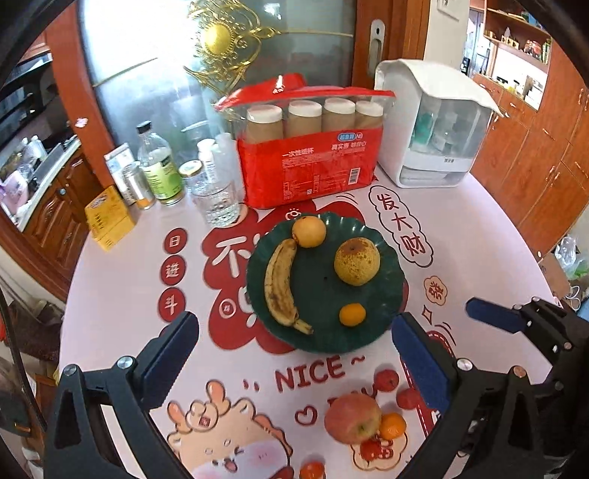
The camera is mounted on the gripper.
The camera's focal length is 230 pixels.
- Depth reading at point 425,410? (Unit: metres)
- 0.213 meters.
- Estimate the distance from the camera to point 178,133. (Unit: metres)
- 0.439 meters.
- Estimate how far from the lens point 469,212 is. (Unit: metres)
- 0.444 meters.
- Estimate the true distance between point 368,293 and point 224,142. (Unit: metres)
- 0.364 meters.
- quick check: point 224,142 or point 227,310 closer to cam?
- Point 227,310.
- How far away does point 368,293 sit from the point where this was shot? (Unit: metres)
- 0.323 meters.
- How far into the scene is point 122,198, counting from the camera? (Unit: metres)
- 0.463 meters.
